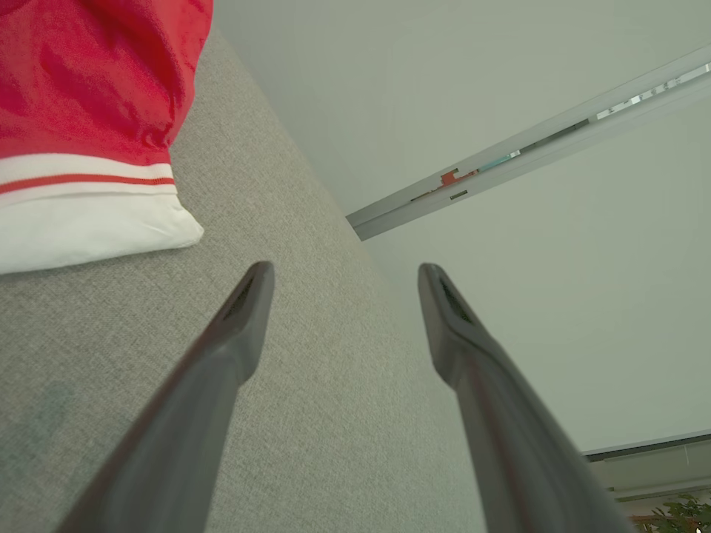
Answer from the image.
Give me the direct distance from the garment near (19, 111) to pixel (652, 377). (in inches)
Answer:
About 50.6 inches
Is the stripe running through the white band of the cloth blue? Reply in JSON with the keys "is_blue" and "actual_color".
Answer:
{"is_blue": false, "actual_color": "red"}
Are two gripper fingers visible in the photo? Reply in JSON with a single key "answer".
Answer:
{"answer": "yes"}
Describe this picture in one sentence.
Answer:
Two dark gripper fingers reach over a grey, fabric-like surface with a bunched piece of red and white cloth at the upper left and a pale wall or panel on the right.
